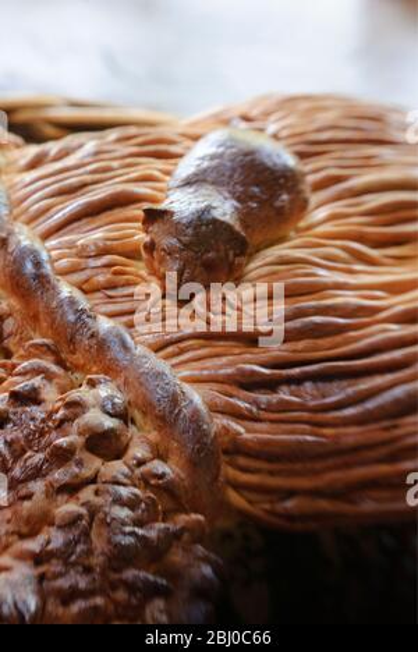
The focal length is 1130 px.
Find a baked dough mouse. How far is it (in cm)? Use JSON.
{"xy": [225, 206], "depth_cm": 30.5}
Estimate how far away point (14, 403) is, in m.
0.276
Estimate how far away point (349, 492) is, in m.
0.271
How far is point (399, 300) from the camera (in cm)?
29.4
